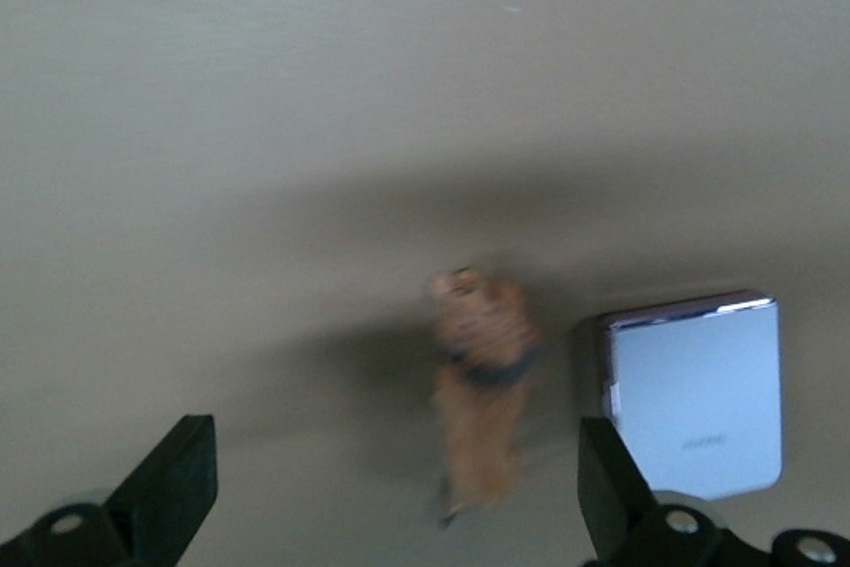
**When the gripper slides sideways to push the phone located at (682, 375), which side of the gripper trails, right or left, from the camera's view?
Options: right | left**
left

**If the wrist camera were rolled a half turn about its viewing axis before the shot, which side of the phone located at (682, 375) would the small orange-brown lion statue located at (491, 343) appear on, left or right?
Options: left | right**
right

